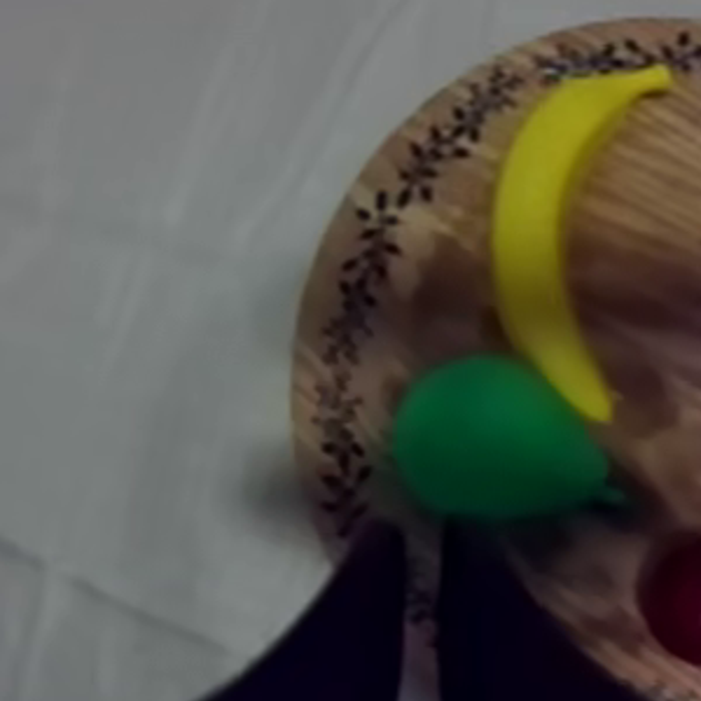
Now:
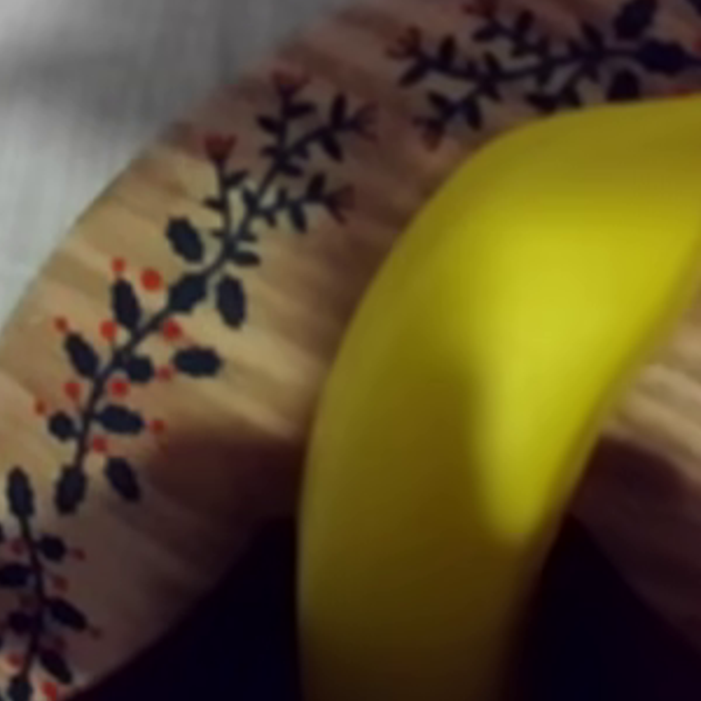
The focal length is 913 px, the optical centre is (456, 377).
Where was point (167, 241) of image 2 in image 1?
[452, 115]
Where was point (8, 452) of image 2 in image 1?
[378, 186]
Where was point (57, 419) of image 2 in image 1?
[402, 173]
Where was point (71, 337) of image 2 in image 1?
[412, 145]
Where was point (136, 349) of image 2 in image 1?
[437, 149]
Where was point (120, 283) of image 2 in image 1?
[433, 128]
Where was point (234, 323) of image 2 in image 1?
[474, 141]
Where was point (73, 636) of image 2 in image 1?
[391, 259]
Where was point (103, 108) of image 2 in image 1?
[422, 79]
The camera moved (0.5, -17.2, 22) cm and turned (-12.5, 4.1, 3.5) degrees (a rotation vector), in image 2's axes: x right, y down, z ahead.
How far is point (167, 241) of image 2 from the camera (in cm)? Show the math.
Match in image 1: (452, 115)
Lens distortion: too large to triangulate
Depth by eye ≈ 12.7 cm
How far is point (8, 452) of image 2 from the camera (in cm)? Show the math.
Match in image 1: (378, 186)
Lens distortion: too large to triangulate
Depth by eye ≈ 13.4 cm
